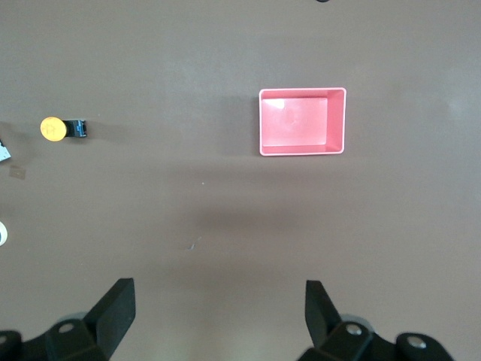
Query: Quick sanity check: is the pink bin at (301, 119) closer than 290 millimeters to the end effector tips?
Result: No.
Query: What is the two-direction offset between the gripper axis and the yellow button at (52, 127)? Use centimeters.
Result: In gripper coordinates, pointing the fingers straight at the yellow button at (52, 127) calls for a shift of 29.1 centimeters to the left and 11.1 centimeters up.
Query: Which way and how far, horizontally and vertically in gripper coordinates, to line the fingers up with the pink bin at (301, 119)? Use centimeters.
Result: To center the pink bin at (301, 119) on the tool axis, the gripper moves 12.6 centimeters to the right and 13.0 centimeters up.
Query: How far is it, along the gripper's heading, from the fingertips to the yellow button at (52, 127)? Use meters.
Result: Projected onto the approach axis, the distance from the fingertips to the yellow button at (52, 127) comes to 0.317 meters.
